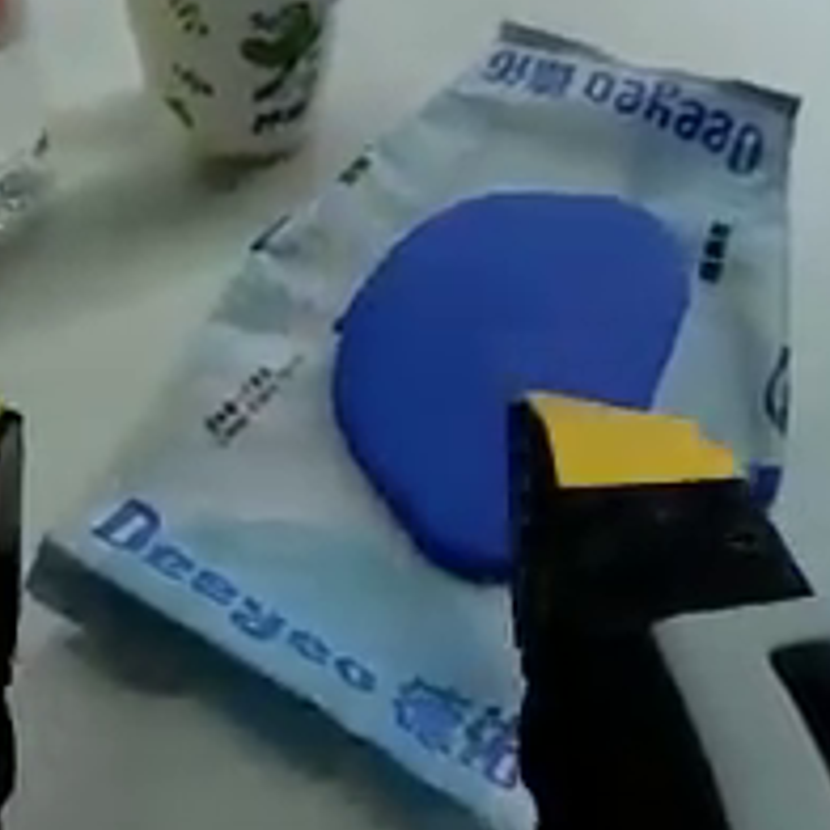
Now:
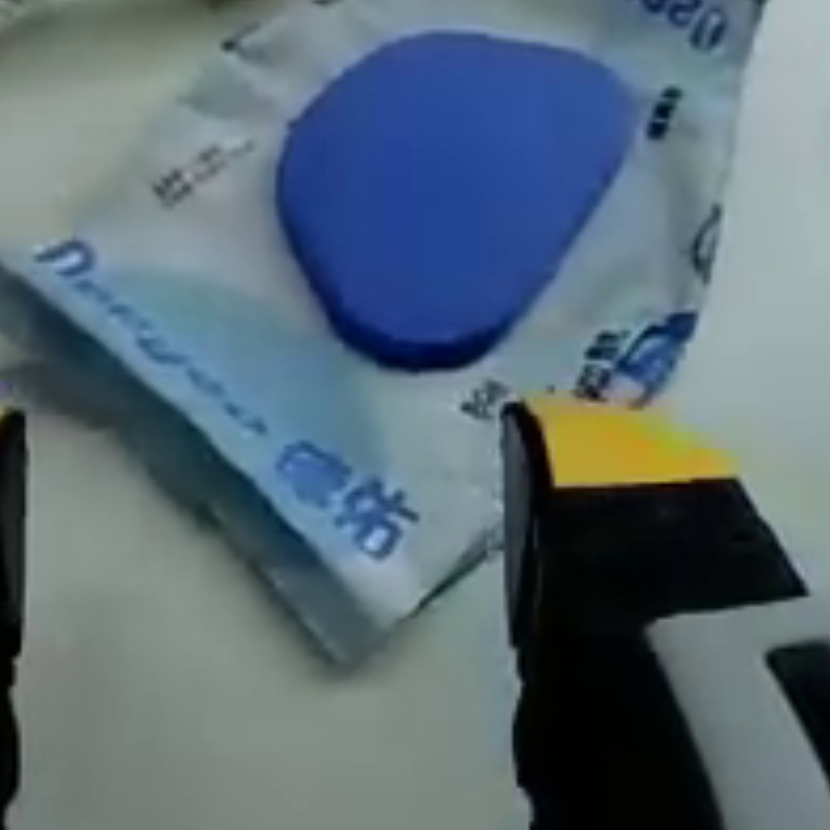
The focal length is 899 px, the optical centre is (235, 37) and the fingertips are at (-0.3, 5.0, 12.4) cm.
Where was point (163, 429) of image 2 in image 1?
[268, 704]
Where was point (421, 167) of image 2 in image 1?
[480, 353]
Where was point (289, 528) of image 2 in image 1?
[421, 782]
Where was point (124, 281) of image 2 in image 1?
[195, 540]
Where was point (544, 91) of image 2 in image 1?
[589, 246]
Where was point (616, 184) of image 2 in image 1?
[680, 339]
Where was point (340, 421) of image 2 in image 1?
[447, 652]
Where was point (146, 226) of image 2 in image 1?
[205, 471]
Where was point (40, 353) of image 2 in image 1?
[119, 635]
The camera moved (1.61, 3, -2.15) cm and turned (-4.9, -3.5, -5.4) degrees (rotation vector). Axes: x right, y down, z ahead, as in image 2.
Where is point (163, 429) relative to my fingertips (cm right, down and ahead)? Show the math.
Same point in image 1: (268, 704)
Lens distortion: too large to triangulate
Estimated depth ≈ 15.3 cm
Right of the camera ≈ -1.3 cm
Down from the camera ≈ 7.2 cm
From the fingertips = (right, down, depth) − fingertips = (-1.3, 7.2, 15.3) − (-0.3, 5.0, 12.4) = (-1.0, 2.2, 2.9) cm
Between the fingers? no
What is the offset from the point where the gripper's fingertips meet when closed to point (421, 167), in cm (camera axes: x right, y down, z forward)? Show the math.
Same point in image 1: (480, 353)
Lens distortion: too large to triangulate
Estimated depth ≈ 20.7 cm
Right of the camera ≈ 4.4 cm
Down from the camera ≈ 3.1 cm
From the fingertips = (right, down, depth) − fingertips = (4.4, 3.1, 20.7) − (-0.3, 5.0, 12.4) = (4.7, -1.9, 8.3) cm
Between the fingers? no
